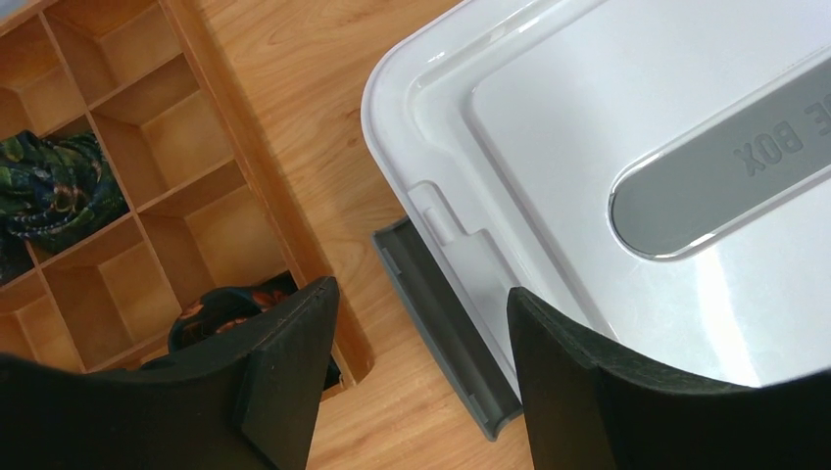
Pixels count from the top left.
[request] Which side of the fingers is the white lid at 549,105 on, and how far over? No need to be exact.
[reply] right 5 centimeters
[request] depth of the white lid at 549,105
No need to be exact.
[reply] 15 centimeters
